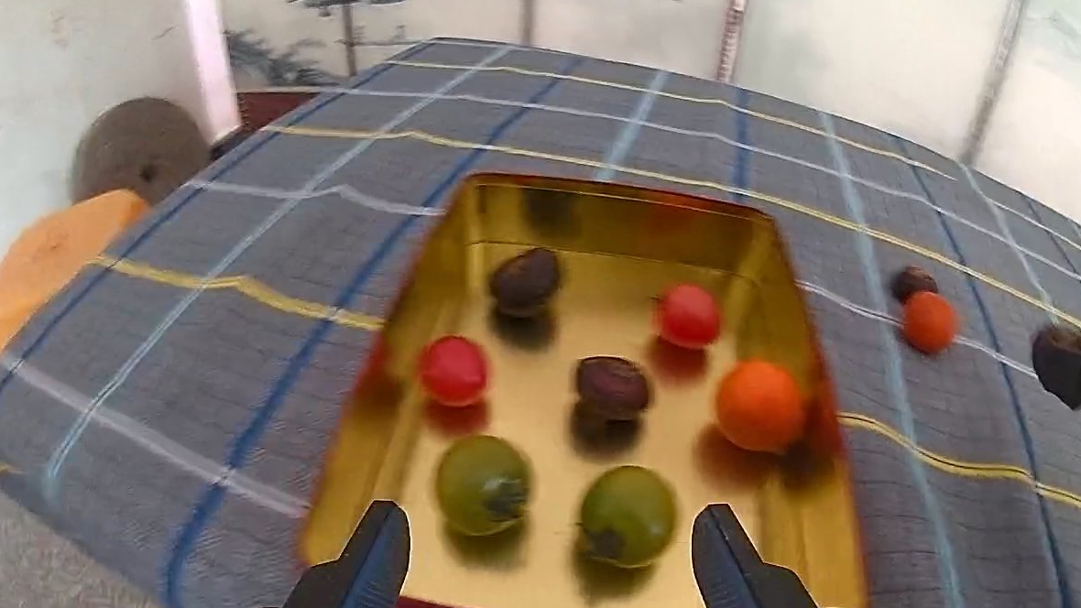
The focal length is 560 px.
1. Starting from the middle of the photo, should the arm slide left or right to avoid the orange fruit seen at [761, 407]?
left
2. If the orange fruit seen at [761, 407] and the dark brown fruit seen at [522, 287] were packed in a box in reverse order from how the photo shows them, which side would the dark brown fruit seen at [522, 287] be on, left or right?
right
